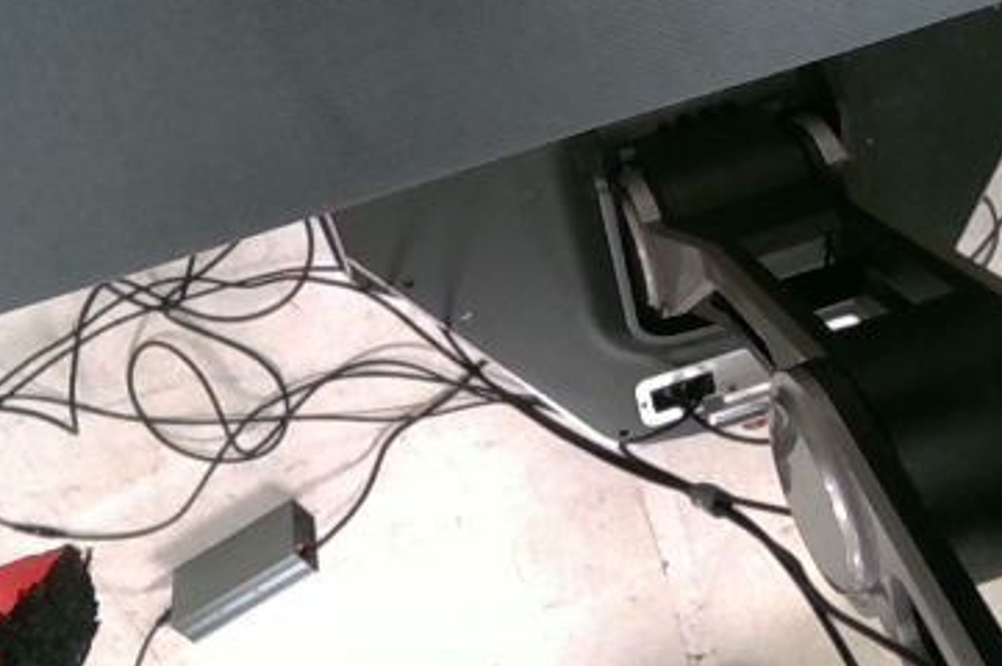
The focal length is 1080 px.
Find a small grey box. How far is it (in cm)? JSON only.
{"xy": [265, 559], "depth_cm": 141.0}
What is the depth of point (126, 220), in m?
0.185
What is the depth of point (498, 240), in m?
0.888
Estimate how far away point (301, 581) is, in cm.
141.4
